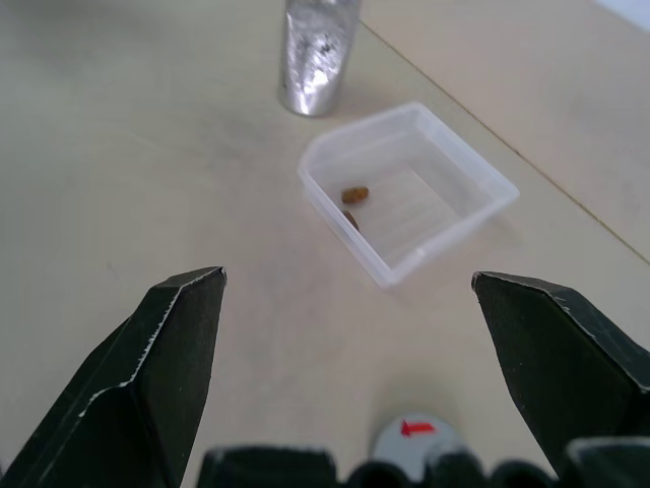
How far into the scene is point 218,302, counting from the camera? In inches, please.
4.0 inches.
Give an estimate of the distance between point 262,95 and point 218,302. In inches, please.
11.2 inches.
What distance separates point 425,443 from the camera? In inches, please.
7.7 inches.
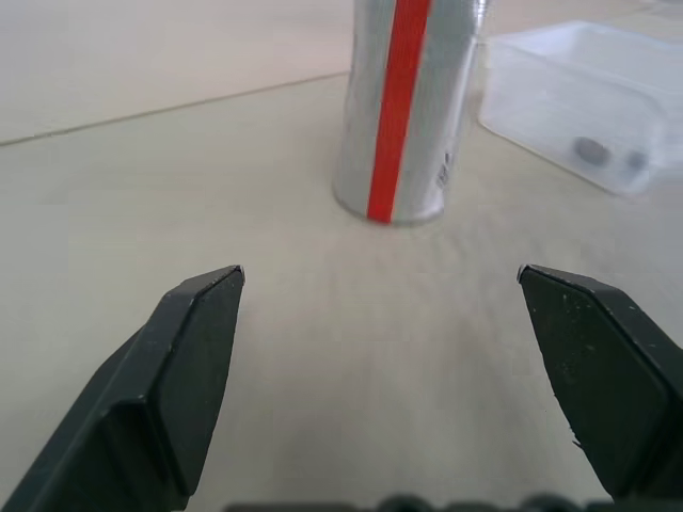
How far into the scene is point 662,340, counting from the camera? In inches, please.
2.6 inches.
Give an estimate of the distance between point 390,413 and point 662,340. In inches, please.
3.0 inches.
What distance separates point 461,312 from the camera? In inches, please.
6.1 inches.
